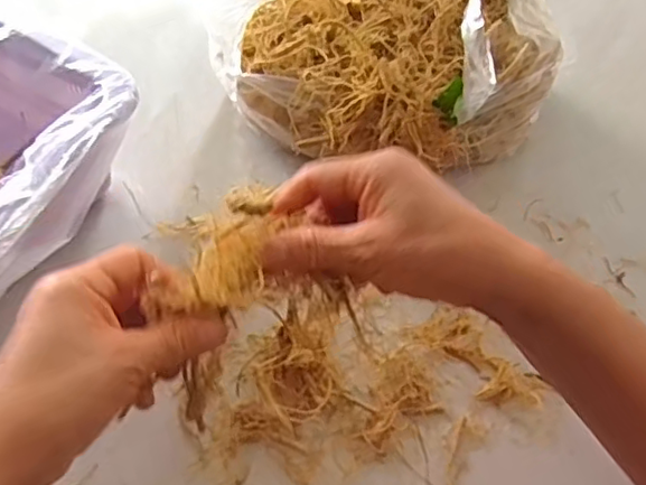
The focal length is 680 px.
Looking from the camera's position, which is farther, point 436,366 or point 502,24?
point 502,24

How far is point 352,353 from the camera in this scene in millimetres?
456

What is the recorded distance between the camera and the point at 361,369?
0.45m

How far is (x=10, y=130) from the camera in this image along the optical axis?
52.0 centimetres

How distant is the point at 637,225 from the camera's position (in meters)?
0.51

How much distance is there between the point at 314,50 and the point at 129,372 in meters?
0.28

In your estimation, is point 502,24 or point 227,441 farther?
point 502,24

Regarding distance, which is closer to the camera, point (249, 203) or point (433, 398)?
point (249, 203)

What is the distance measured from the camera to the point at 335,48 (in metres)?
0.49

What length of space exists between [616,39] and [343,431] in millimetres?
474

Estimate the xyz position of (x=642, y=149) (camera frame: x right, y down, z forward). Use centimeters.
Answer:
(26.8, -7.8, 55.3)

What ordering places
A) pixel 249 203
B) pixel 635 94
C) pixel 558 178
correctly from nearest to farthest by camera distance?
pixel 249 203, pixel 558 178, pixel 635 94

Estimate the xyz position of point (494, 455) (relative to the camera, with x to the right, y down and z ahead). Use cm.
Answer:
(10.4, 12.7, 41.8)

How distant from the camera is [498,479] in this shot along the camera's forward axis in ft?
1.35

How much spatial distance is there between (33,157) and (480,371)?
1.014ft

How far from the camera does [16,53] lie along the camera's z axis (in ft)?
1.63

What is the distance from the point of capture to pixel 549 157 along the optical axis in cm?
55.3

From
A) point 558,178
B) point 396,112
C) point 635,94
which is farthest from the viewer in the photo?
point 635,94

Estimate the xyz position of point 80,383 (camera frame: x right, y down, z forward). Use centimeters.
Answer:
(-10.3, 5.9, 30.5)

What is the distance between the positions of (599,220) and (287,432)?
0.926ft

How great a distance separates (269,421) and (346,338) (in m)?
0.08

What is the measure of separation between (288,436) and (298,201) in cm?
14.8

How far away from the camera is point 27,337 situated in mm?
306
